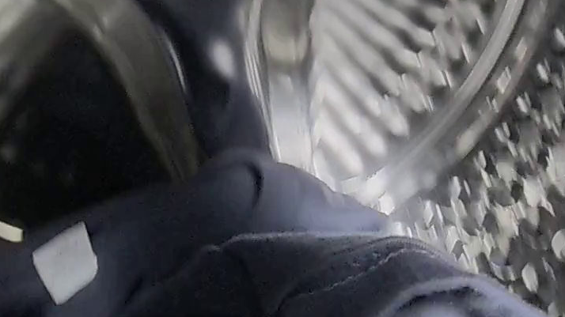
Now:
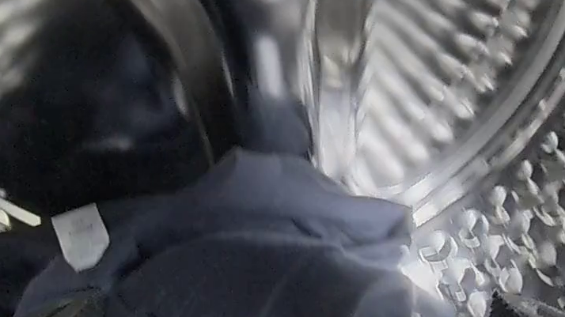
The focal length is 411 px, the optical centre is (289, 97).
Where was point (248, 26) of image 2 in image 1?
[198, 32]
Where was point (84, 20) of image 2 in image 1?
[40, 35]
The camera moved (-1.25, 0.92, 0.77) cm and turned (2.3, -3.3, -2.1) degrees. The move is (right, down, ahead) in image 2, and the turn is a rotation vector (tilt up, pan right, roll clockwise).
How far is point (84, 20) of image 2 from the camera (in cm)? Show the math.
In image 1: (40, 35)
Lens distortion: too large to triangulate
Depth: about 18.0 cm
